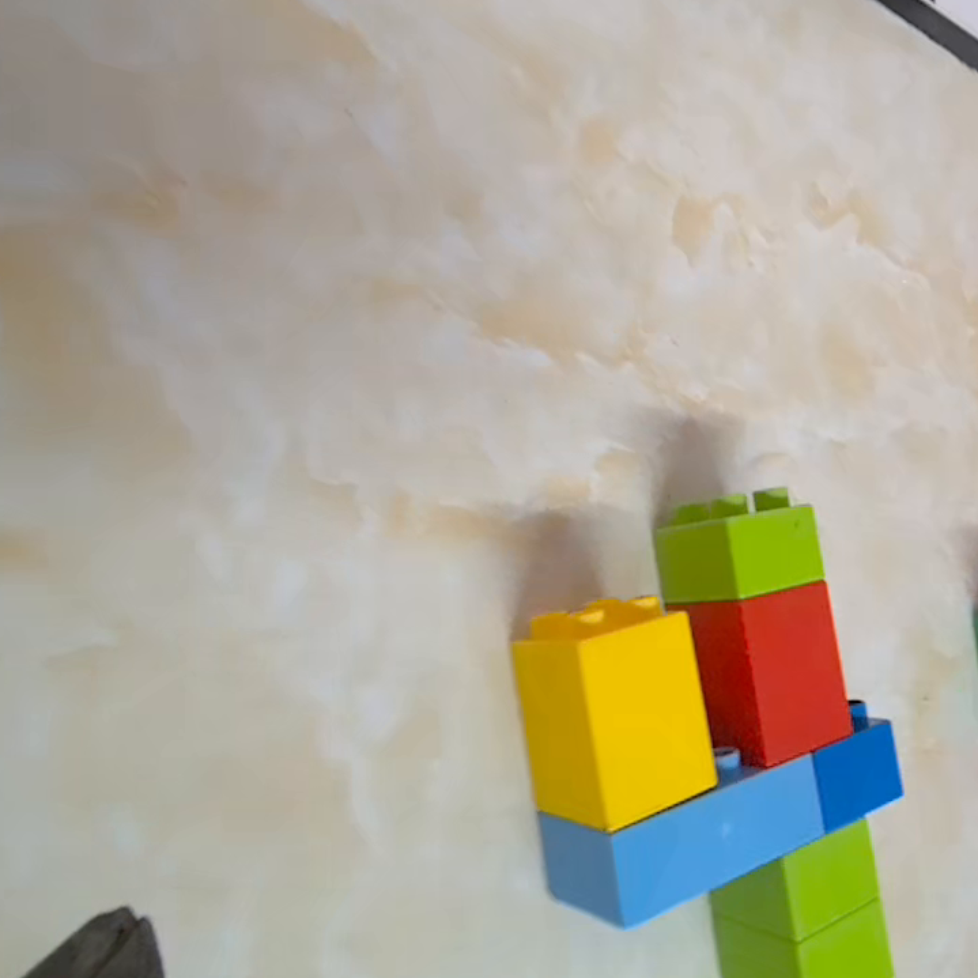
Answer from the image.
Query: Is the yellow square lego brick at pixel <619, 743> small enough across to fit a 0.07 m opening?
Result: yes
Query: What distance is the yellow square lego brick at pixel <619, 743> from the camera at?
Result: 0.201 m
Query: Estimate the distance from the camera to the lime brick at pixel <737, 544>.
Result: 0.229 m
